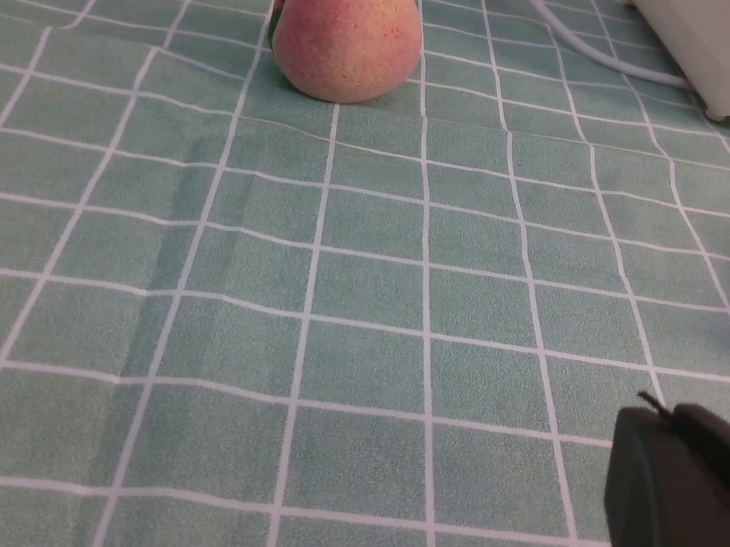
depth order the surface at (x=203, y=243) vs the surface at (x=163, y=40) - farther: the surface at (x=163, y=40)
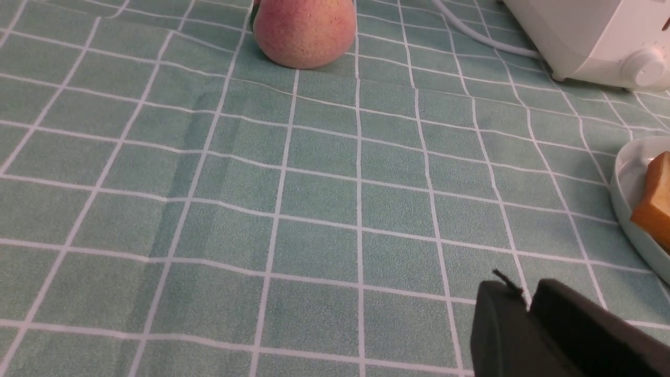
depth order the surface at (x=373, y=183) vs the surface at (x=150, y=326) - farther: the surface at (x=373, y=183)
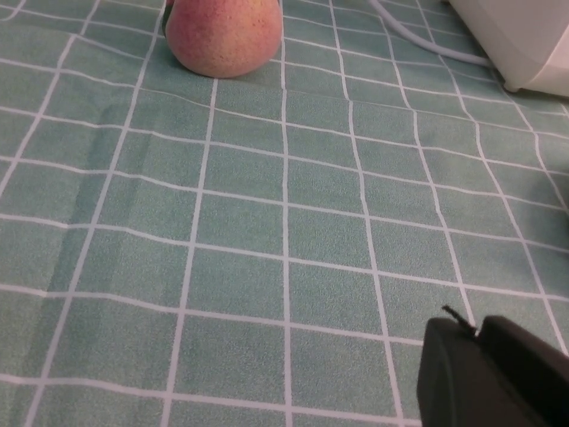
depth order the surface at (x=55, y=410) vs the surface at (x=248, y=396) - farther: the surface at (x=248, y=396)
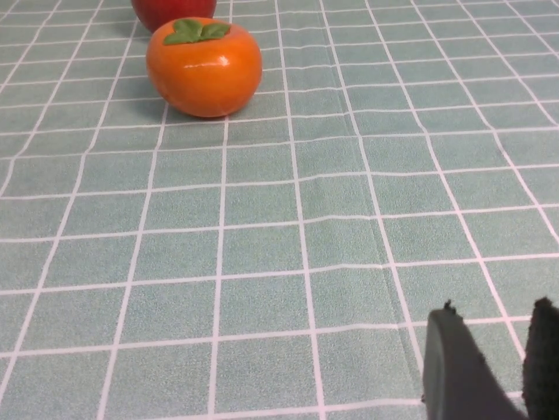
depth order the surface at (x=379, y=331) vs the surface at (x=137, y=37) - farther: the surface at (x=137, y=37)
